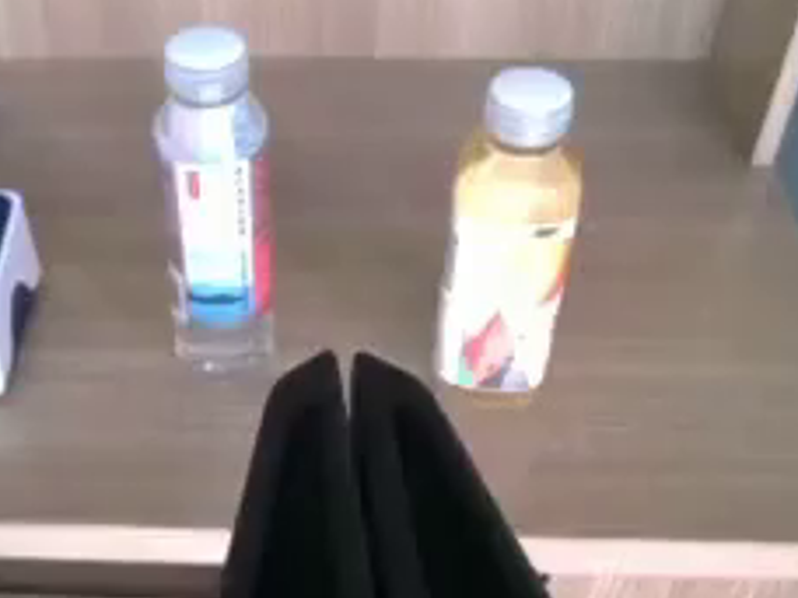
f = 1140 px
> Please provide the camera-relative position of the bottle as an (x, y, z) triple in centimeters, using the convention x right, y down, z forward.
[-1.3, -15.0, 53.6]
